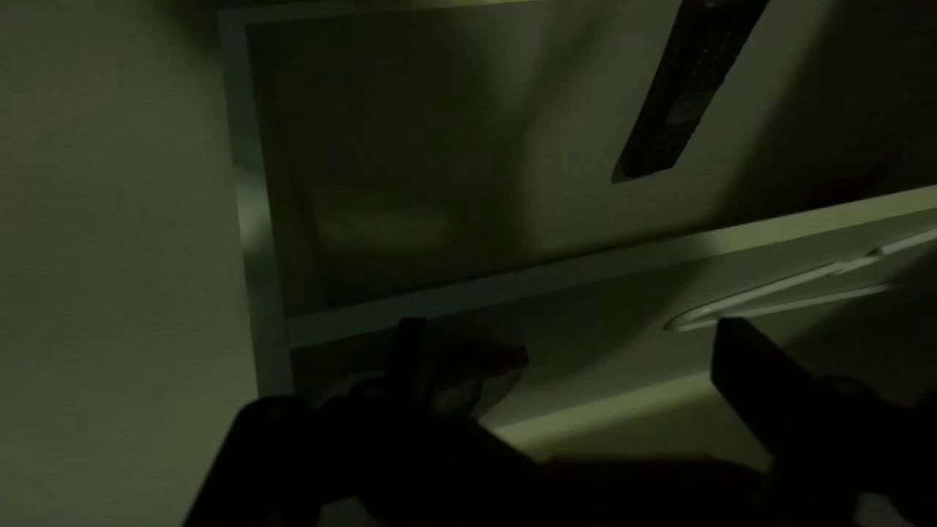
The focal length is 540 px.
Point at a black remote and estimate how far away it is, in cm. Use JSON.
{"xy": [681, 103], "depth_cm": 41.2}
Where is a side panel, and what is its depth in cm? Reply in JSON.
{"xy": [252, 205], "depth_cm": 23.6}
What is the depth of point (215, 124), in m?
0.346
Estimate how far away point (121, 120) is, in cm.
32.6
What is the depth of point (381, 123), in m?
0.380
